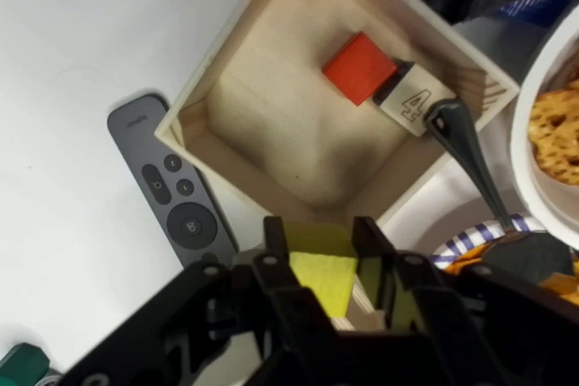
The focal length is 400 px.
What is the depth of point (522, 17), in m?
0.207
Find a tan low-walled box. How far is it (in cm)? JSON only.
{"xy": [311, 154], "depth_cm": 27.2}
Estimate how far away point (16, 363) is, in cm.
35.4
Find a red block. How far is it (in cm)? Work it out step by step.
Position in the image: (360, 68)
Opposite edges: (341, 51), (378, 87)
Size in pixels = √((378 − 341)² + (87 − 51)²) = 52 px
Actual size ≈ 2.9 cm
Distance from the camera = focal length × actual size ÷ size in pixels = 400 × 2.9 ÷ 52 = 22.3 cm
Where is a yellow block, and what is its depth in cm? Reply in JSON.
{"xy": [323, 271], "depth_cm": 15.2}
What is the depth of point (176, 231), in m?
0.301
